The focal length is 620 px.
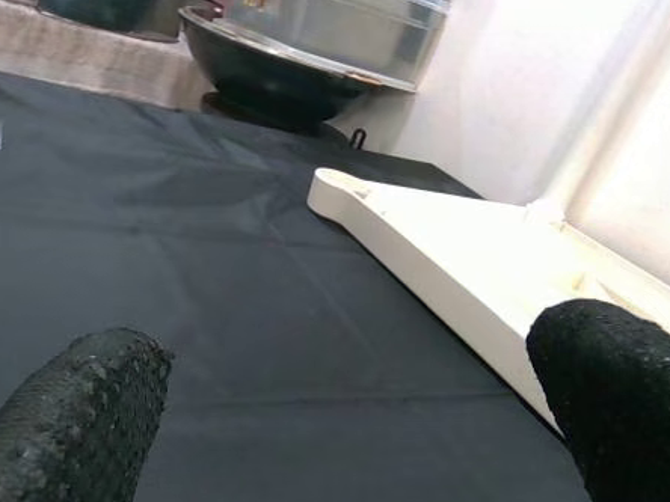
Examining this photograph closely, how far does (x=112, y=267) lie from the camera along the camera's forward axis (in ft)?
1.257

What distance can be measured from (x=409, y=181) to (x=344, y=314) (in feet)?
1.509

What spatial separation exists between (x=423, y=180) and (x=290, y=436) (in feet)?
2.150

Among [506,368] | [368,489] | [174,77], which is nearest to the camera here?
[368,489]

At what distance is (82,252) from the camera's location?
0.386 metres

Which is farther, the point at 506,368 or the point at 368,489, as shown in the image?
the point at 506,368

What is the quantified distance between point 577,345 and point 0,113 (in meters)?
0.597

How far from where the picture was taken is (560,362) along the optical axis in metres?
0.093

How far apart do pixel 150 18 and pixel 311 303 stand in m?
0.978

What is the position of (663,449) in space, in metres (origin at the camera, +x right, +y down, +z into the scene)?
(0.039, 0.024, 0.072)

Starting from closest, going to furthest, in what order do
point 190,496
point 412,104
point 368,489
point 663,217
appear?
point 190,496
point 368,489
point 663,217
point 412,104

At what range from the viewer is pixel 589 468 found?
0.279 ft

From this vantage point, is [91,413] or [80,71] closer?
[91,413]

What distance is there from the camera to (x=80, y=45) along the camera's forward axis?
1111 millimetres

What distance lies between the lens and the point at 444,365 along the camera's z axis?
0.424 m

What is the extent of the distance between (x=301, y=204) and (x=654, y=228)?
43.0 centimetres

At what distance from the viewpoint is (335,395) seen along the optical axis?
344 millimetres

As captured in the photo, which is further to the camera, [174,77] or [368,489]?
[174,77]

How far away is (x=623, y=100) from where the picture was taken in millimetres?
765

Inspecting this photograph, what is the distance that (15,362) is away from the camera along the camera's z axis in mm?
275

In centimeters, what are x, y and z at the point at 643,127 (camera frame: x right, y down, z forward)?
(37.3, -14.9, 75.9)

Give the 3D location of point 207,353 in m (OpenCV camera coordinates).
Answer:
(-0.072, 0.058, 0.336)

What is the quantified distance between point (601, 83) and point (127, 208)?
625mm
